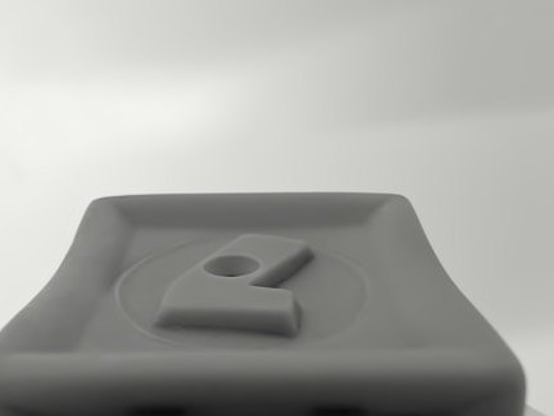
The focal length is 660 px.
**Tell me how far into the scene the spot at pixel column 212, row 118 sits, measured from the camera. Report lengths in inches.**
10.0

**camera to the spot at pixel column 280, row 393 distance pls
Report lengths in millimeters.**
71

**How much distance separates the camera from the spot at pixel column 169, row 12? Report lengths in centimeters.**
24.0

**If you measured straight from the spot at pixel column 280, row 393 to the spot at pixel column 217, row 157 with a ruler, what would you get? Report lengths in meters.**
0.193

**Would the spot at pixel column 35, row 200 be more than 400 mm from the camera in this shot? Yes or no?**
no

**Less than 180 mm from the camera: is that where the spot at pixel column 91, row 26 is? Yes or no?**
no

